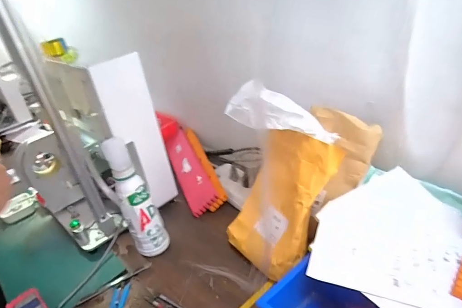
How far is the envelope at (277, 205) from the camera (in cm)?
53.0
